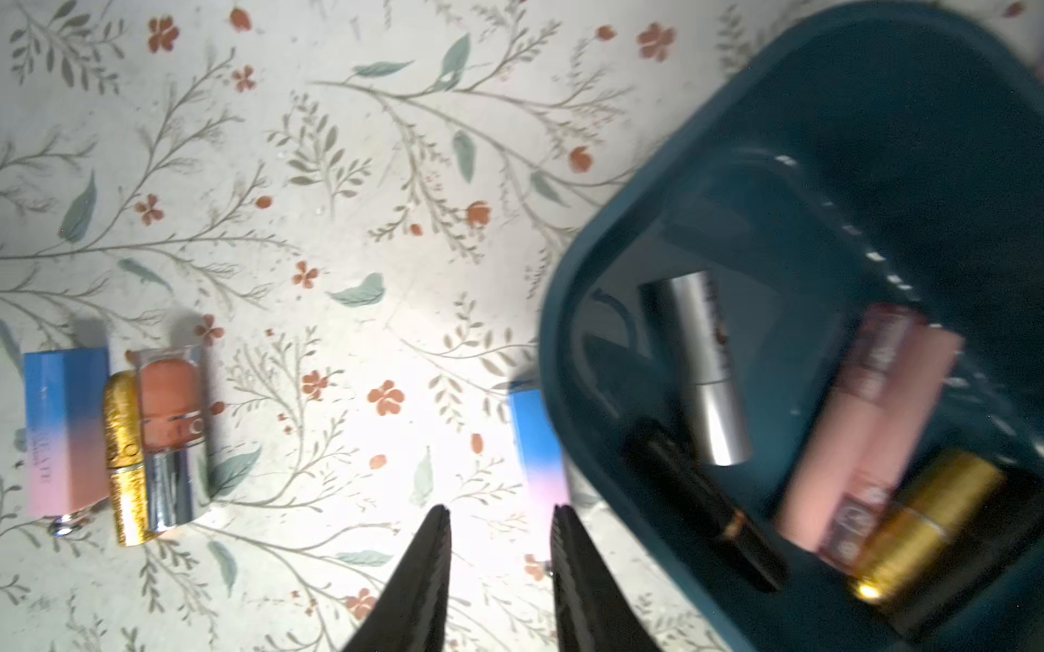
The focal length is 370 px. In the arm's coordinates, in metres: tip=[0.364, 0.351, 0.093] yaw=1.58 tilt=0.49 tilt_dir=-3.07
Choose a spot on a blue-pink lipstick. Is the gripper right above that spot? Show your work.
Blue-pink lipstick: at (538, 445)
Spot straight below the gripper: (514, 451)
Offset right in the image ≈ 0.010 m
Offset up in the image ≈ 0.003 m
Image right, in the arm's axes = (cos(yaw), sin(yaw)) = (cos(1.58), sin(1.58)) = (-0.009, 1.000)
Image up, in the arm's axes = (-sin(yaw), cos(yaw)) = (-1.000, -0.009)
Move = offset right * image right + offset up * image up = 0.010 * (-0.009, 1.000) + 0.003 * (-1.000, -0.009) = (-0.003, 0.010) m
New position = tip + move = (0.364, 0.351) + (-0.003, 0.010) = (0.361, 0.361) m
Distance to move = sqrt((-0.003)^2 + 0.010^2) = 0.010 m
Lined up (within 0.02 m)? 0.010 < 0.02, so yes
